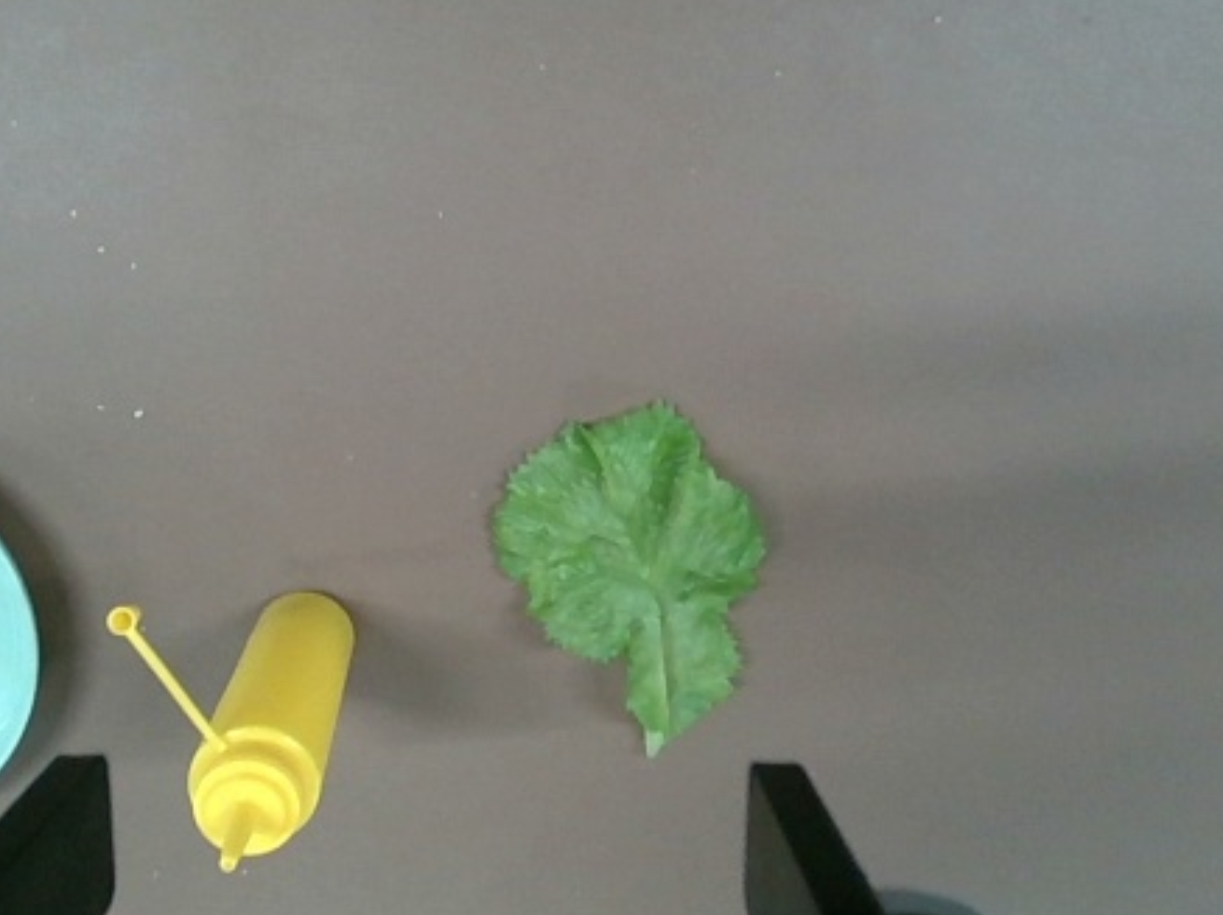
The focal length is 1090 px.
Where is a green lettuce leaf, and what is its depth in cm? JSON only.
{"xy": [625, 535], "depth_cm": 50.3}
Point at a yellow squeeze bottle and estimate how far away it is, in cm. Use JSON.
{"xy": [264, 754], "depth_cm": 38.2}
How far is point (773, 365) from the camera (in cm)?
49.9
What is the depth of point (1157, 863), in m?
0.54
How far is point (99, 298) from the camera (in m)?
0.50
